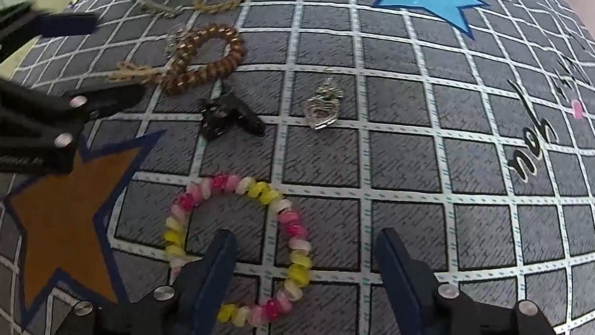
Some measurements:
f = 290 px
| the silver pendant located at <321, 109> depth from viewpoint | 0.153 m. |
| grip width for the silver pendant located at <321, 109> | 0.018 m. |
